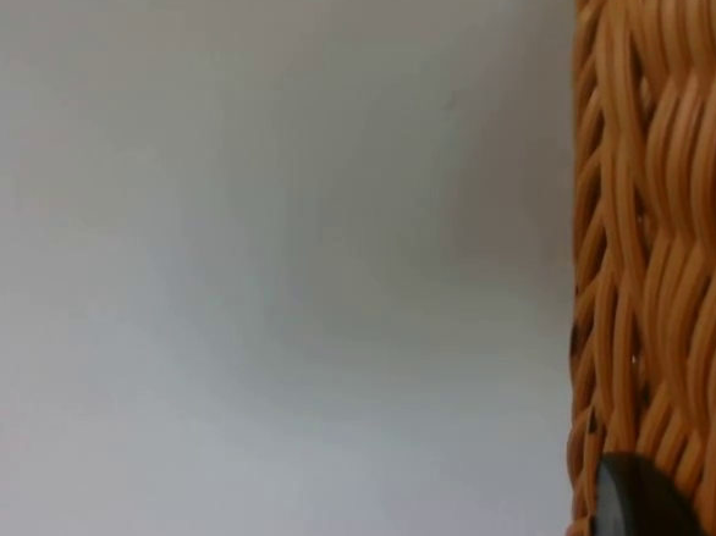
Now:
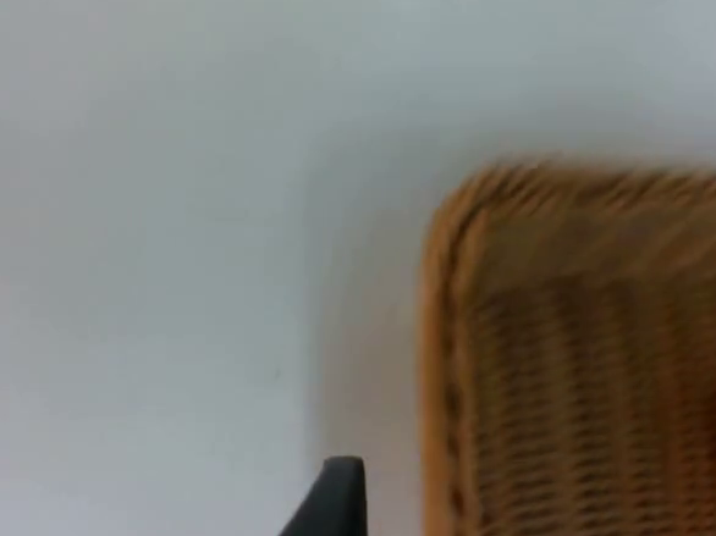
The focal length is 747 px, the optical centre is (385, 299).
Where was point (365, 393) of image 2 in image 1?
[518, 165]
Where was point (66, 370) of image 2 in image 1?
[217, 47]
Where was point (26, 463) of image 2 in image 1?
[156, 146]
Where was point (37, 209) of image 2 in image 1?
out of view
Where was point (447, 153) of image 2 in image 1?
out of view
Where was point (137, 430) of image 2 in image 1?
[280, 141]
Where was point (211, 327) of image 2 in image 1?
[381, 41]
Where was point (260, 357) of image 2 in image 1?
[424, 92]
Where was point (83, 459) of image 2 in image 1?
[218, 159]
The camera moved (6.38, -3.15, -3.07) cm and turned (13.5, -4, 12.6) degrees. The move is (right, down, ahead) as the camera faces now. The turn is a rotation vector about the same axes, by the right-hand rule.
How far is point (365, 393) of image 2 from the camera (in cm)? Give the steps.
Match in image 1: (518, 165)
Lens distortion: small
Corrected for the turn = (518, 165) rotated by (-13.5, 4, -12.6) degrees = (556, 309)
Shift in x = 556 - 365 = 191 px
Pixels from centre = 556 - 385 = 171 px
Depth = (focal length * move right - pixels from centre * move ahead) / shift = (747 * 6.38 - 171 * (-3.07)) / 191 = (4765.86 - (-524.97)) / 191 = 5290.83 / 191 = 27.7 cm
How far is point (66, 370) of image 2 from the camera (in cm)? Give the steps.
Match in image 1: (217, 47)
Lens distortion: small
Corrected for the turn = (217, 47) rotated by (-13.5, 4, -12.6) degrees = (248, 267)
Shift in x = 248 - 66 = 182 px
Pixels from centre = 248 - 385 = -137 px
Depth = (focal length * move right - pixels from centre * move ahead) / shift = (747 * 6.38 - (-137) * (-3.07)) / 182 = (4765.86 - 420.59) / 182 = 4345.27 / 182 = 23.9 cm
